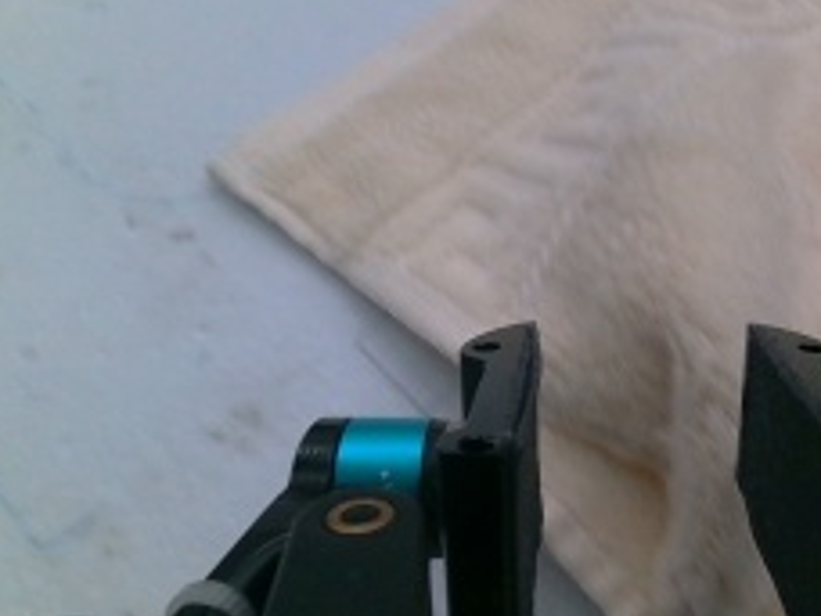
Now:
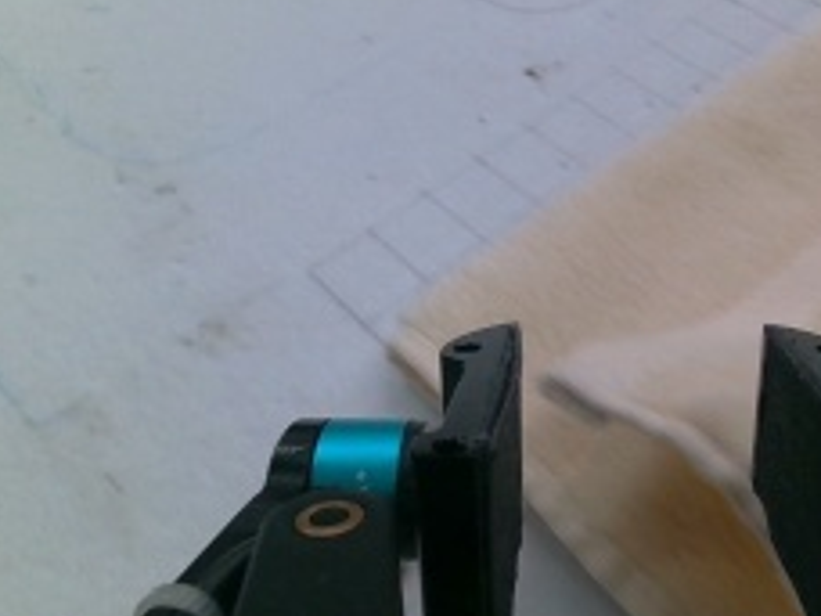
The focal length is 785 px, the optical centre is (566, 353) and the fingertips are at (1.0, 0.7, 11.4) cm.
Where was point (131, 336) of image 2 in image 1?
[150, 427]
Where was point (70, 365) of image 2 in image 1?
[79, 466]
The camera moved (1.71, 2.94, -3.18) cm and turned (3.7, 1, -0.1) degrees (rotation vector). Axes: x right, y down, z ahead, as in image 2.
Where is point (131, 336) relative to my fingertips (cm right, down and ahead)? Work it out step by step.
Same point in image 1: (150, 427)
Lens distortion: small
Without the rotation = (150, 427) rotated by (-3.7, -1, 0.1) degrees = (129, 479)
Shift in y = 479 - 336 = 143 px
Pixels from centre = 479 - 353 = 126 px
Depth = (focal length * move down - pixels from centre * move ahead) / shift = (785 * 2.94 - 126 * (-3.18)) / 143 = (2307.9 - (-400.68)) / 143 = 2708.58 / 143 = 18.9 cm
Right of the camera = (x - centre x) * depth / focal length = (131 - 566) * 18.9 / 785 = -10.5 cm
Down from the camera = (y - centre y) * depth / focal length = (336 - 353) * 18.9 / 785 = -0.4 cm
Offset = (right, down, depth) - fingertips = (-10.5, -0.4, 18.9) - (1.0, 0.7, 11.4) = (-11.5, -1.1, 7.5) cm
Between the fingers? no
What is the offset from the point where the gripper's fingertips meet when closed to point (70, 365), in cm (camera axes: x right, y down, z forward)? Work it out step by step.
Same point in image 1: (79, 466)
Lens distortion: small
Without the rotation = (79, 466) rotated by (-3.7, -1, 0.1) degrees = (54, 519)
Shift in y = 519 - 365 = 154 px
Pixels from centre = 519 - 353 = 166 px
Depth = (focal length * move down - pixels from centre * move ahead) / shift = (785 * 2.94 - 166 * (-3.18)) / 154 = (2307.9 - (-527.88)) / 154 = 2835.78 / 154 = 18.4 cm
Right of the camera = (x - centre x) * depth / focal length = (70 - 566) * 18.4 / 785 = -11.6 cm
Down from the camera = (y - centre y) * depth / focal length = (365 - 353) * 18.4 / 785 = 0.3 cm
Offset = (right, down, depth) - fingertips = (-11.6, 0.3, 18.4) - (1.0, 0.7, 11.4) = (-12.6, -0.4, 7.0) cm
Between the fingers? no
